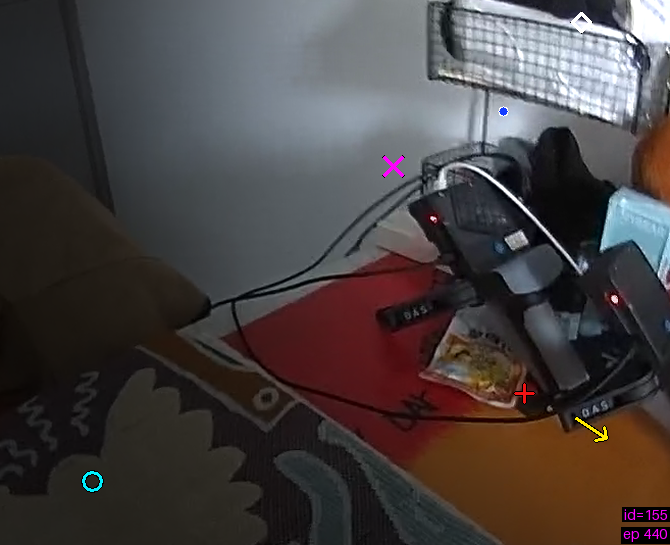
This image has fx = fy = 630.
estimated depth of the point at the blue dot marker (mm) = 813
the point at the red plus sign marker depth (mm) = 519
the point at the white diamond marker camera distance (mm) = 548
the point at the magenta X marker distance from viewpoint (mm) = 998
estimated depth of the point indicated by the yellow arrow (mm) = 488
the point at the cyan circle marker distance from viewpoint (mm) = 419
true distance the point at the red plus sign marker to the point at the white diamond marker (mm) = 355
